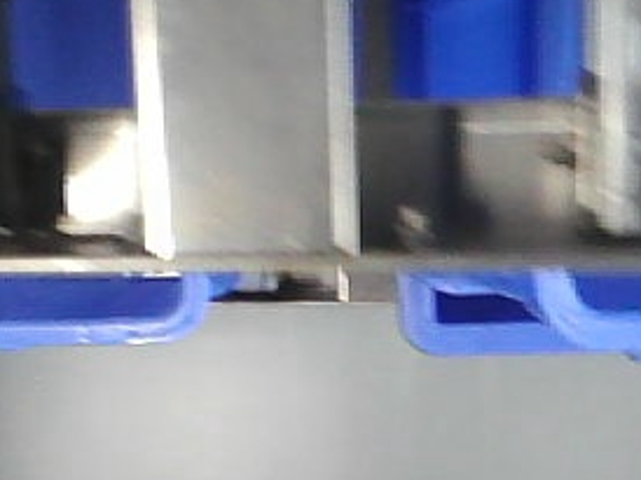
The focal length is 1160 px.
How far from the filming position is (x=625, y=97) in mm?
240

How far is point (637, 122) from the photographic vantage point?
241 mm

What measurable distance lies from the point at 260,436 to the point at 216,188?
74.7 centimetres

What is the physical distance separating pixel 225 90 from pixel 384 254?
4.8cm

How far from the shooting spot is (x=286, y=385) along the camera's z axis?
37.50 inches

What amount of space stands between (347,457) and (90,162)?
728mm

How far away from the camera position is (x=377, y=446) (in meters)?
0.951

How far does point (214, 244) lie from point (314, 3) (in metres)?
0.052

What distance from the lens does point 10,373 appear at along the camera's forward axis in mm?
976

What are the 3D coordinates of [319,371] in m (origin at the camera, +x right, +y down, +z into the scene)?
(-0.001, 0.109, 0.954)

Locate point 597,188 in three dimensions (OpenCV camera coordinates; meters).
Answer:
(0.058, -0.011, 0.247)

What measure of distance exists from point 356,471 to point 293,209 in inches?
29.35

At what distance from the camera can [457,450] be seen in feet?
3.113

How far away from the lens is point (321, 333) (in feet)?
3.178

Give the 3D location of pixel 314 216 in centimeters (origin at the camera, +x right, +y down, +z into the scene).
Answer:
(-0.1, -0.5, 23.4)

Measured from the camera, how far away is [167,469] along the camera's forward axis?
3.096 ft

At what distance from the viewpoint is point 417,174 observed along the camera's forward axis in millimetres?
255
